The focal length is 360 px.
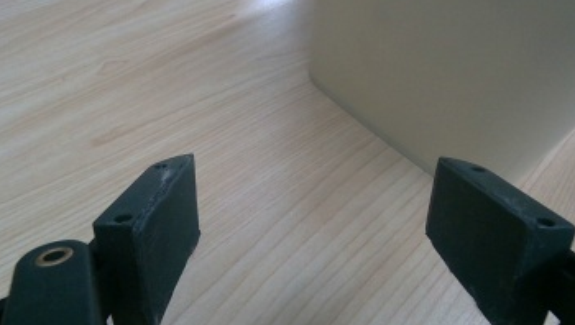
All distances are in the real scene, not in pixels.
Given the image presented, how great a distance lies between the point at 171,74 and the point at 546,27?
19.5 cm

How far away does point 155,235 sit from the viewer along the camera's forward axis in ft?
0.24

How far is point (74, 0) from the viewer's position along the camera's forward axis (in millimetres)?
283

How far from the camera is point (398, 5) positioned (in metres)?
0.15

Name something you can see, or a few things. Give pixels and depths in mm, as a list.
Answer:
- cream tub [475,53]: 138 mm

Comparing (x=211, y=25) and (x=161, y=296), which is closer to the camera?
(x=161, y=296)

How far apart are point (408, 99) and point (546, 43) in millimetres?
62

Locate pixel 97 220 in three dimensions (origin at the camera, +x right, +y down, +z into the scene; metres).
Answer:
(-0.037, 0.011, 0.068)

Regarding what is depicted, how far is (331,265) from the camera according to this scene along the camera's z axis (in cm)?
15.3

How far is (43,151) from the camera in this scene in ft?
0.60

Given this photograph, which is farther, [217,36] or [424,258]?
[217,36]

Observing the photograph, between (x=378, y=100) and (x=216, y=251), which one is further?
(x=378, y=100)

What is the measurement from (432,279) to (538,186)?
0.09 meters

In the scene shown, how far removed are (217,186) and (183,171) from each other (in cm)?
8.4

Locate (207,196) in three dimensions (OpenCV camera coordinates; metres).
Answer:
(-0.039, 0.016, 0.172)

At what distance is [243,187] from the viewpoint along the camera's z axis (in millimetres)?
176

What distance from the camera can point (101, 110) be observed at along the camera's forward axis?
8.09 inches

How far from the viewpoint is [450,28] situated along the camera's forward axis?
14.1 cm
